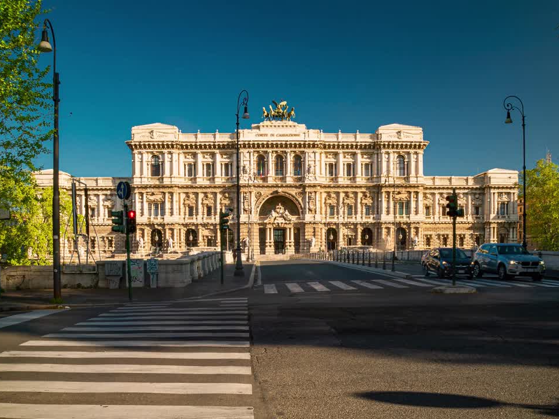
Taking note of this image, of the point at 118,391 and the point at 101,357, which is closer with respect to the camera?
the point at 118,391

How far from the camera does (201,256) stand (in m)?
26.9

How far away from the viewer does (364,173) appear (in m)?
76.1

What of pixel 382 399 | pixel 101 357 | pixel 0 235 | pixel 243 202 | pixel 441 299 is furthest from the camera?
pixel 243 202

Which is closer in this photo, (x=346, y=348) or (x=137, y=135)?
(x=346, y=348)

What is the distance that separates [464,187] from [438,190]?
4900 mm

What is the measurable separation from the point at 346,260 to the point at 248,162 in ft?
98.1

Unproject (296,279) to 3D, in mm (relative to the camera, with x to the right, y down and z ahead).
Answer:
(882, 3713, 24684)

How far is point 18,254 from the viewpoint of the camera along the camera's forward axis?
45569 mm

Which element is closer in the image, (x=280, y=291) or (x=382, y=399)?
(x=382, y=399)

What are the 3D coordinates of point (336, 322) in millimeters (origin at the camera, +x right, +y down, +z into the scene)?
(1233, 2455, 10104)

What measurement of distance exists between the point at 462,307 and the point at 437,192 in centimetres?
6942

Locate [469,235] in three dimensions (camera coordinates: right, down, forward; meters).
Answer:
(32.00, 4.35, 78.28)

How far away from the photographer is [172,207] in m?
73.9

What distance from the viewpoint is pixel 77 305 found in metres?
14.3

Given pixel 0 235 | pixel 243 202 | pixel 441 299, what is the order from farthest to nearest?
pixel 243 202 > pixel 0 235 > pixel 441 299

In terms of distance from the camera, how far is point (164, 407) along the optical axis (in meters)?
5.03

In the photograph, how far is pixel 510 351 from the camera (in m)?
7.27

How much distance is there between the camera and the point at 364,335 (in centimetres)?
873

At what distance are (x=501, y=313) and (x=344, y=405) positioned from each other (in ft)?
23.8

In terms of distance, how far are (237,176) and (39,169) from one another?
1395 centimetres

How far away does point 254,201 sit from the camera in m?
73.1

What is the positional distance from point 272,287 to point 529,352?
13.4 metres
